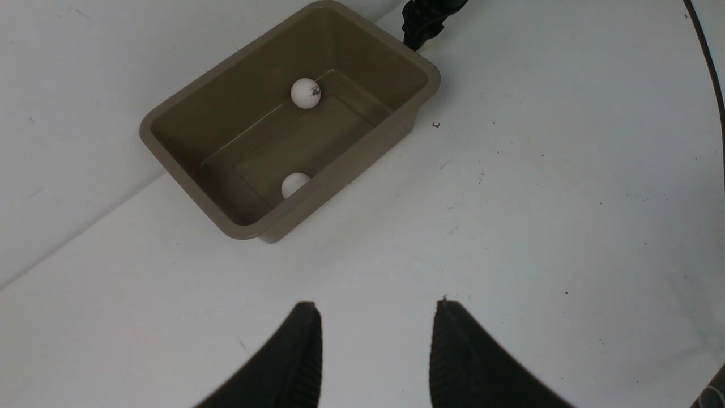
Of pixel (212, 181) and pixel (47, 71), which is a longer way from the camera? pixel (212, 181)
If I'm looking through this camera, how far away is pixel (532, 225) in meters? A rough figure will do. 0.58
Is pixel (357, 199) less than 0.84 m away from where the picture was taken? yes
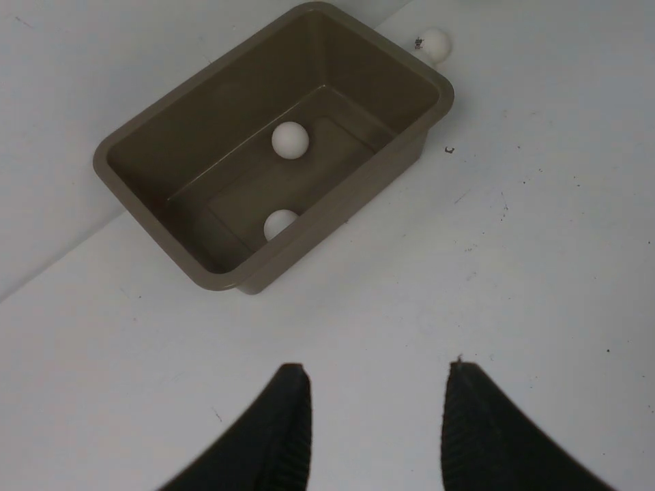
Of pixel (226, 470) and pixel (652, 52), which is a longer way from the camera? pixel (652, 52)
If I'm looking through this camera, how far away is pixel (206, 35) in meters? A rough figure will do. 0.63
Is pixel (591, 274) less than 1 m away from where the picture was taken? yes
